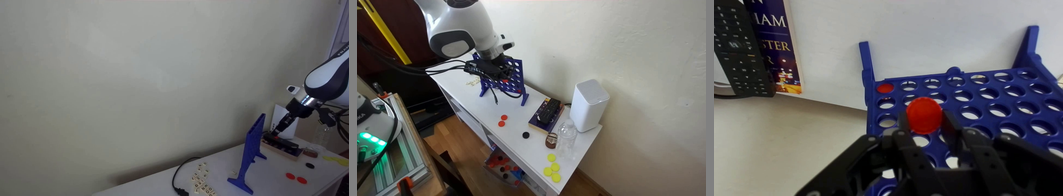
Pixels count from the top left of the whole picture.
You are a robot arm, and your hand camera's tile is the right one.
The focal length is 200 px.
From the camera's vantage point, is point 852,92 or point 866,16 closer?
point 866,16

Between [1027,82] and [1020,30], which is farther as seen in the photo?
[1020,30]

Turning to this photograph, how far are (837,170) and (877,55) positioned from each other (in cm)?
26.0

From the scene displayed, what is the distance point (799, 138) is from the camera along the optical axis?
0.373m

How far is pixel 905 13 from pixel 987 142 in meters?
0.228

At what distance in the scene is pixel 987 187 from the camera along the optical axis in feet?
0.248

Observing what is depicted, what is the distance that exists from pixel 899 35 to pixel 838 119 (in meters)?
0.224

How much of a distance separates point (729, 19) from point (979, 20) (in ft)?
1.064

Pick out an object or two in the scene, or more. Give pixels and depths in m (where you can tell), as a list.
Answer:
- orange ring (924,116)
- blue gameboard (995,124): 0.229 m

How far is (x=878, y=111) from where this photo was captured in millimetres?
254

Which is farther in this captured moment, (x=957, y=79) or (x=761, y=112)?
(x=761, y=112)

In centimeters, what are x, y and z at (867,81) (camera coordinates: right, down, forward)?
(-3.3, -2.6, 29.7)

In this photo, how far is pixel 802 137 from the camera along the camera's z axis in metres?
0.376

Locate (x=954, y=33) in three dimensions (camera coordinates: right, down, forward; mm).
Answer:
(101, -102, 312)

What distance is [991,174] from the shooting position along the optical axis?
0.272 feet

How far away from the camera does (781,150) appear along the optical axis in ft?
1.139

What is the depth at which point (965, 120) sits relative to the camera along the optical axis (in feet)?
0.775

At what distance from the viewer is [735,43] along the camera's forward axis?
246 millimetres
